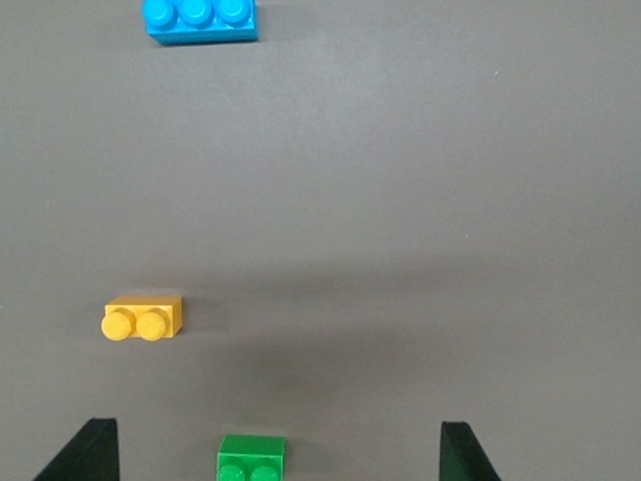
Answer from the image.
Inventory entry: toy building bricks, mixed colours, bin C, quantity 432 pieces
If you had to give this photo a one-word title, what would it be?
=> Bricks
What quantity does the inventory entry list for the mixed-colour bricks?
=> 432 pieces
How far does the green brick seen at (249,463) sit from the gripper fingertips? Use centimeters.
=> about 39.1 cm
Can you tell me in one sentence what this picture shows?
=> Three toy building bricks, one blue, one yellow and one green, lie spread out on a plain grey surface, with two dark gripper fingers at the bottom edge.
How far apart sideways are the gripper tips and the block seen at (142,319), and in what direction? Use centimeters.
=> left: 14.4 cm
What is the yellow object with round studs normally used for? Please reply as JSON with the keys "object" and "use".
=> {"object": "toy building brick", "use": "snapping together with other bricks to build things in play"}
